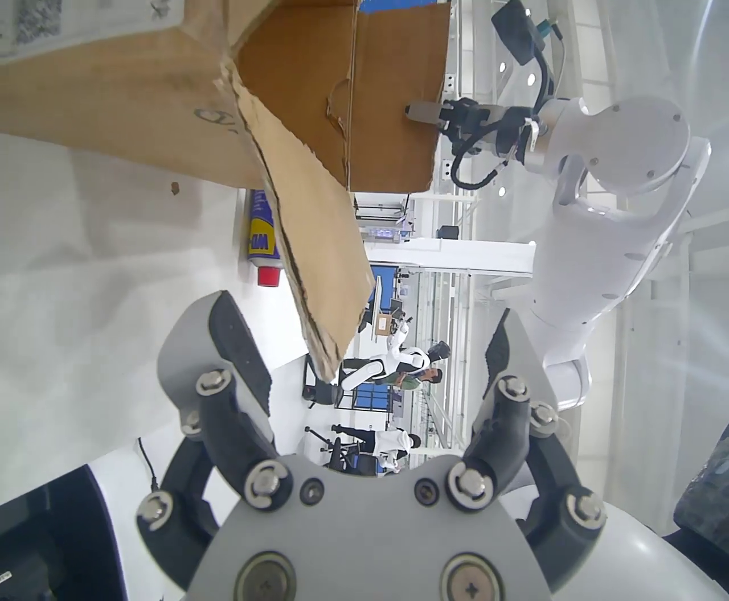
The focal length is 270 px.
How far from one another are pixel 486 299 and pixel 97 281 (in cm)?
683.7

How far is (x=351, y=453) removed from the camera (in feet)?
11.025

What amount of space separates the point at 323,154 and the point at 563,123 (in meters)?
0.256

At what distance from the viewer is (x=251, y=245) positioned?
0.407 m

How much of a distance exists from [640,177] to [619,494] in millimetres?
6671

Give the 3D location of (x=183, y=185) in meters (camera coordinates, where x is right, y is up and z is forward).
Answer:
(-0.197, 0.120, 0.274)

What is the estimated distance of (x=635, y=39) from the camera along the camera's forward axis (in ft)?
11.958

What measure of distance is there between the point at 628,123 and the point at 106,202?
1.387 feet

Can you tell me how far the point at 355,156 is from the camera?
14.12 inches

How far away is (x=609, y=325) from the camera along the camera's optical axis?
465.6 centimetres

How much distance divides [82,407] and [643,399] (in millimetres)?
6215

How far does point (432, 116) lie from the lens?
317 mm

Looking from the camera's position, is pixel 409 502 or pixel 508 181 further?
pixel 508 181

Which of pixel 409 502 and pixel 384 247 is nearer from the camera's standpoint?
pixel 409 502

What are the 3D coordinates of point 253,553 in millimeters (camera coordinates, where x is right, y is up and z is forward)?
(-23, -49, 49)

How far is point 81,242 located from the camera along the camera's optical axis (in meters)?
0.183

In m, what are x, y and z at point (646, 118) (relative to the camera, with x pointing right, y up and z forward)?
(0.220, 0.146, 0.194)

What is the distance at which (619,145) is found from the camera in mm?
210

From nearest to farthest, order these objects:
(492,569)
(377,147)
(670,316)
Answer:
(492,569) → (377,147) → (670,316)

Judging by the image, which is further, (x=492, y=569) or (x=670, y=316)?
(x=670, y=316)

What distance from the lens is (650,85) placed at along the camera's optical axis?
3.587 meters

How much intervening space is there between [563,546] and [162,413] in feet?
1.115

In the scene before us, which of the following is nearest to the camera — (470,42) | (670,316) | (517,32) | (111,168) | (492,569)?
(492,569)
